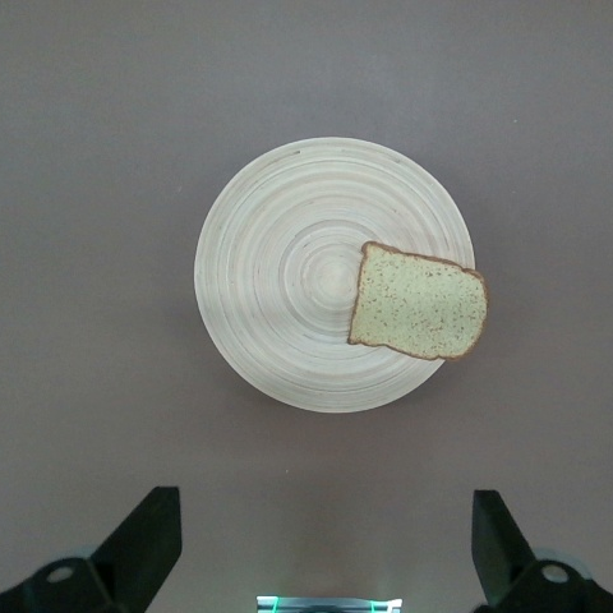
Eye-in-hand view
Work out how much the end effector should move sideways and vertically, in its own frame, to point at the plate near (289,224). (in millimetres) Left 68 mm, then up 125 mm
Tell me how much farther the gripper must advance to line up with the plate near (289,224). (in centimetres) 39 cm
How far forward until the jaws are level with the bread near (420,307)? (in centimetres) 37 cm
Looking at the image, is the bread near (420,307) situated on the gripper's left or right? Right
